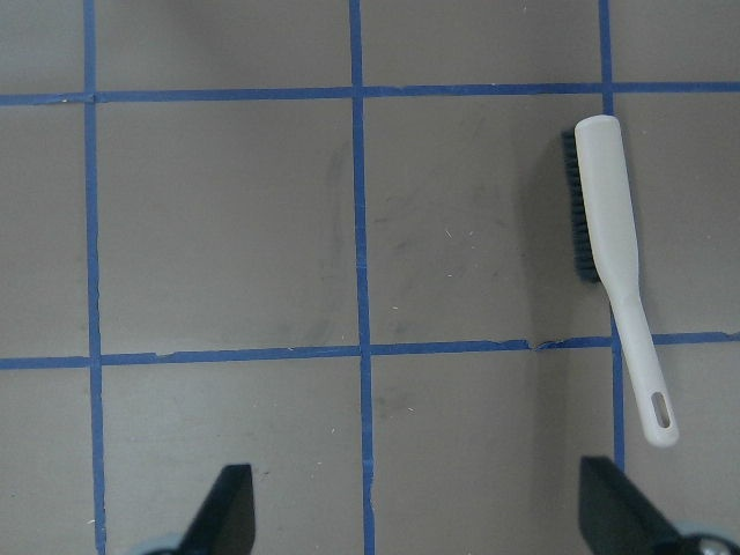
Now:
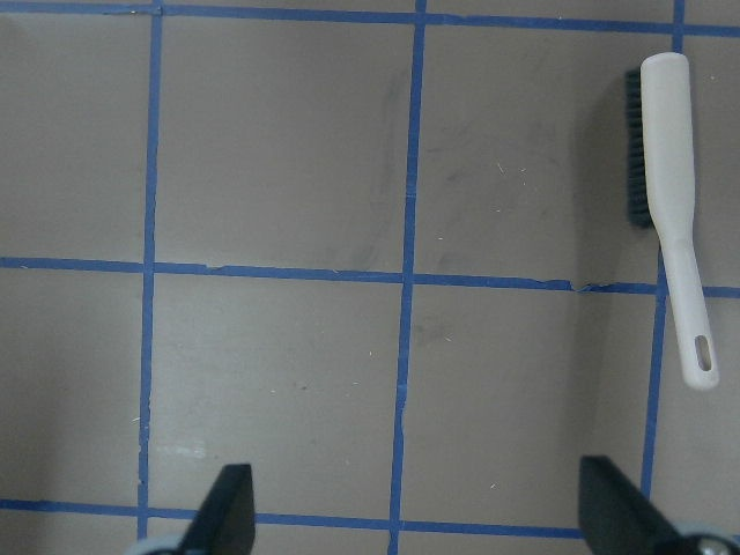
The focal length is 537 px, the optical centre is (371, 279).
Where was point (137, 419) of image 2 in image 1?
[91, 521]
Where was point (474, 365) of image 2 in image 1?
[439, 433]
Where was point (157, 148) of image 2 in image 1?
[97, 237]
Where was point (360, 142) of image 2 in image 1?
[306, 217]
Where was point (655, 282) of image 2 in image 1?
[609, 334]
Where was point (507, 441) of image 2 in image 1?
[479, 507]
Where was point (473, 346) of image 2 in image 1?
[437, 413]
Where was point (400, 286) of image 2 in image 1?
[358, 358]
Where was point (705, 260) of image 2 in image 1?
[656, 309]
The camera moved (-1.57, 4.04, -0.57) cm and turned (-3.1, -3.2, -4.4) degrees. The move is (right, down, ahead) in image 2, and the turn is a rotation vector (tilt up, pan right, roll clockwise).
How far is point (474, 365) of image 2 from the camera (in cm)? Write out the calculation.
Match in image 1: (439, 433)
Lens distortion: small
Corrected for the turn = (439, 433) rotated by (3.1, 3.2, 4.4) degrees = (458, 409)
Disparity in y = 409 − 365 = 44 px
Pixels from centre = 409 − 279 = 130 px
Depth = (focal length × move down − pixels from centre × move ahead) / disparity = (537 × 4.04 − 130 × (-0.57)) / 44 = (2169.48 − (-74.1)) / 44 = 2243.58 / 44 = 51.0 cm
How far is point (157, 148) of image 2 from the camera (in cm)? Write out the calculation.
Match in image 1: (97, 237)
Lens distortion: small
Corrected for the turn = (97, 237) rotated by (3.1, 3.2, 4.4) degrees = (137, 190)
Disparity in y = 190 − 148 = 42 px
Pixels from centre = 190 − 279 = -89 px
Depth = (focal length × move down − pixels from centre × move ahead) / disparity = (537 × 4.04 − (-89) × (-0.57)) / 42 = (2169.48 − 50.73) / 42 = 2118.75 / 42 = 50.4 cm
